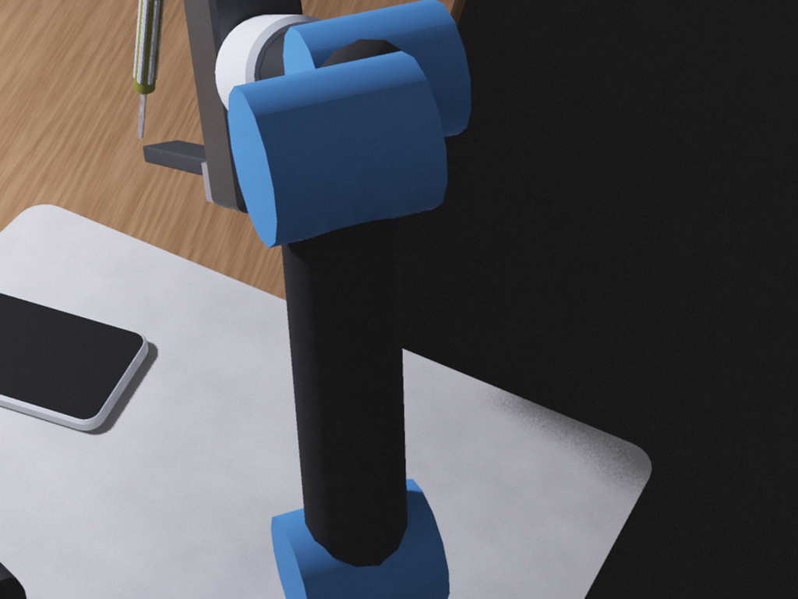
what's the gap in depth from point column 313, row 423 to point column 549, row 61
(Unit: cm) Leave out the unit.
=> 157.5
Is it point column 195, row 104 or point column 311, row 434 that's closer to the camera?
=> point column 311, row 434
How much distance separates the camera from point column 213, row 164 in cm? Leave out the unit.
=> 75.4
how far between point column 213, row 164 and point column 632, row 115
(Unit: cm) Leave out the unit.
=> 140.7
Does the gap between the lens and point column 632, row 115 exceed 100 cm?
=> yes
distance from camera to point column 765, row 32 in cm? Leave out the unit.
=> 223.1
